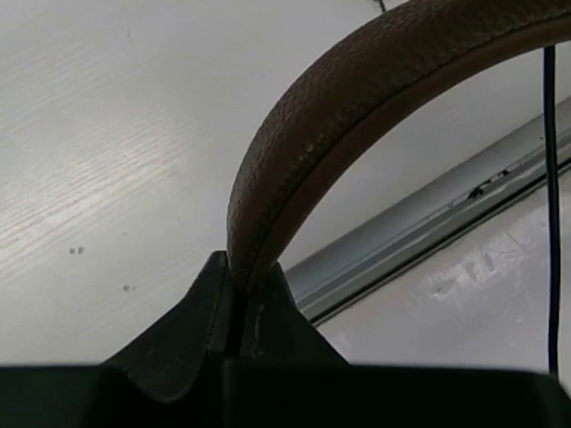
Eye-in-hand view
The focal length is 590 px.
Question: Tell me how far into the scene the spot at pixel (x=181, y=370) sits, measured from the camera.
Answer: about 3.0 in

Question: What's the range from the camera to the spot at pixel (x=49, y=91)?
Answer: about 14.6 in

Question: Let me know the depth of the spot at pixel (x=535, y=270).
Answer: about 16.4 in

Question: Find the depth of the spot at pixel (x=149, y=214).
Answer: about 15.1 in

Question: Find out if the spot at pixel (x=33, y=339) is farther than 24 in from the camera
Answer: no

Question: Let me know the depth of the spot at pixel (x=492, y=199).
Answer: about 16.5 in

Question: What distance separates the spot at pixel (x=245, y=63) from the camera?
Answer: about 15.2 in

